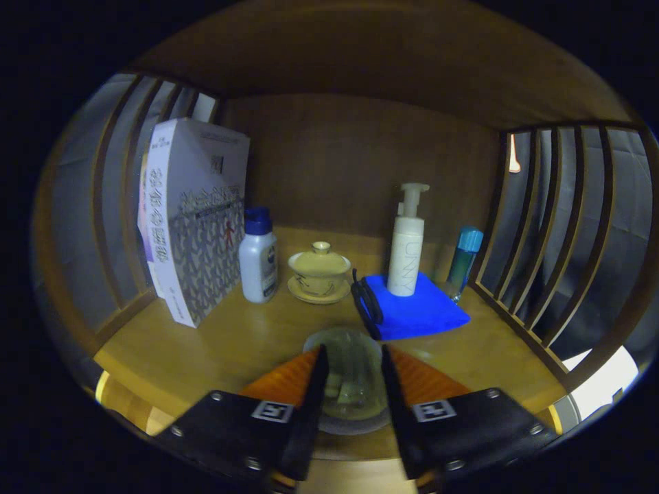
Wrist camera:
The box located at column 193, row 219 lies at roughly 20.6 cm from the camera.
Checking the spot at column 227, row 398 against the spot at column 454, row 162, the one with less depth is the spot at column 227, row 398.
The actual distance between the spot at column 470, row 311 and the box located at column 193, row 219 is close to 40.0 cm.
Measured from the camera, the spot at column 191, row 219 is 20.1 cm away.
In the real scene, the spot at column 227, row 398 and the spot at column 285, row 202 are separated by 34.0 cm, point to point.
The z-distance from the camera to the spot at column 285, row 202 is 36.5 cm.
Looking through the camera, the spot at column 437, row 278 is about 39.5 cm away.
Measured from the camera, the spot at column 470, row 311 is 28.6 cm away.
